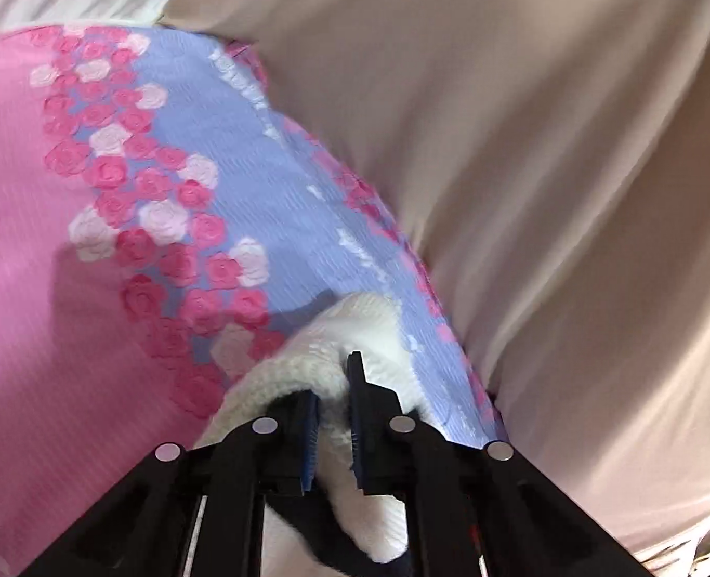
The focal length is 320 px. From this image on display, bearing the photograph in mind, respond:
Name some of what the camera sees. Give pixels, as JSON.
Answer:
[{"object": "sweater", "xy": [334, 328]}]

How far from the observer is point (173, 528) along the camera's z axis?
43 mm

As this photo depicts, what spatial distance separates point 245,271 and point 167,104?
0.548ft

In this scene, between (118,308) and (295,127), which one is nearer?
(118,308)

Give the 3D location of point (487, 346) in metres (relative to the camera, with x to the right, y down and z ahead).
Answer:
(0.198, 0.087, 0.444)

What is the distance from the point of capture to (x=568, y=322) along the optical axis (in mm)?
336

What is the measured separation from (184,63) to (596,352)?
1.884 ft

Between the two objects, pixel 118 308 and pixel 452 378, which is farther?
pixel 452 378

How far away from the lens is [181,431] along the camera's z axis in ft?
0.493

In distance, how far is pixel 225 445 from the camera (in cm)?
6.6

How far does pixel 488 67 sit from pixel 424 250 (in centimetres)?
26.9

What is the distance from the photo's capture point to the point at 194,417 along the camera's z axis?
0.523ft

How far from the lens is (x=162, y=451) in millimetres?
60

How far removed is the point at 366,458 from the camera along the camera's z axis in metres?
0.069

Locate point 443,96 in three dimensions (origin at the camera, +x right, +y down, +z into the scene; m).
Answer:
(0.103, -0.214, 0.303)

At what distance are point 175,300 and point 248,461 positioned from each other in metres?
0.148

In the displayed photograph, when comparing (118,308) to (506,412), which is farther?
(506,412)

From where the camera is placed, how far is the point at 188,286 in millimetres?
187
